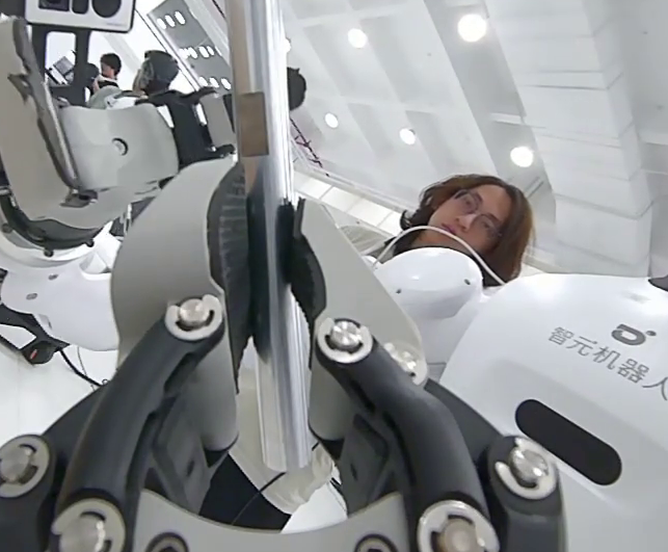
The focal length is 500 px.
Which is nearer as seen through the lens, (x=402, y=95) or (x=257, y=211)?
(x=257, y=211)

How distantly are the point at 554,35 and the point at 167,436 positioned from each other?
4839 mm

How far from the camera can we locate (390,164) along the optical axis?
7171 millimetres

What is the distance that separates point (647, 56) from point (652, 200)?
1.589 m

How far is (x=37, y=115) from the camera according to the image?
18.4 cm

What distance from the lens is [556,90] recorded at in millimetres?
4519

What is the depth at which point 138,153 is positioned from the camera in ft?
0.719

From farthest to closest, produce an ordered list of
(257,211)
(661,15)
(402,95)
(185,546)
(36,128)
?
(402,95) > (661,15) > (36,128) > (257,211) > (185,546)

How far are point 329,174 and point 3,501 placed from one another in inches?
301.39

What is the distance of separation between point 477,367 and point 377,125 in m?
6.783

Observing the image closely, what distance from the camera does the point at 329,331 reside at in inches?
3.67

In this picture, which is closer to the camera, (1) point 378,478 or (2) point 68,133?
(1) point 378,478

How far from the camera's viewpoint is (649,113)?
432.5cm

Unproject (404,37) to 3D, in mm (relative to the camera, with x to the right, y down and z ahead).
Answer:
(787, -2578, 5250)

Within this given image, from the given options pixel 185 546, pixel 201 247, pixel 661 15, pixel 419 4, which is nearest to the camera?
pixel 185 546

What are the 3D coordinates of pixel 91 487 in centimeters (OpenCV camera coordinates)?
(-3.3, 2.9, 6.7)

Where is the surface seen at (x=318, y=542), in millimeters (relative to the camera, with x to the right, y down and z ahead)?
(-2, 34, 67)

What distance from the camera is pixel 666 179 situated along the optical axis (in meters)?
4.723

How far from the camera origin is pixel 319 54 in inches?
254.96

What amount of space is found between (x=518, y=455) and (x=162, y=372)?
57 mm

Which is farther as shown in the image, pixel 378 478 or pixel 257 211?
pixel 257 211

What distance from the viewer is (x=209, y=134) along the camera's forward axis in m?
0.233

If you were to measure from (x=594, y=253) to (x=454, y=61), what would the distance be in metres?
2.642
